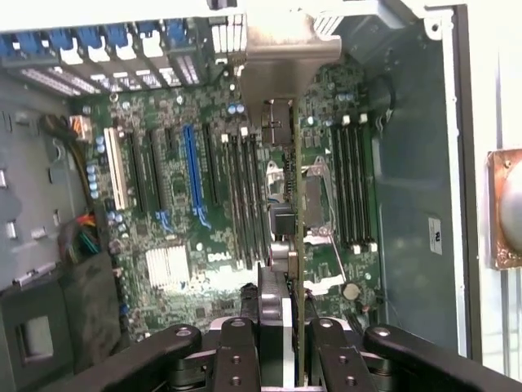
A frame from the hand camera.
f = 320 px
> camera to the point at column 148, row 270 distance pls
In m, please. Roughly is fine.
~0.36m
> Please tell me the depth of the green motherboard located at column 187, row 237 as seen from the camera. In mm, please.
~366mm
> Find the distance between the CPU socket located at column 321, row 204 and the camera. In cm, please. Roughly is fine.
~37cm
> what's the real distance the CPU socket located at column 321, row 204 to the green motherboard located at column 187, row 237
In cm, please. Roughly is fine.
~16cm
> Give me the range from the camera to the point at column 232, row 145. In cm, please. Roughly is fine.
~36cm
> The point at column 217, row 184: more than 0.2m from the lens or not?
yep
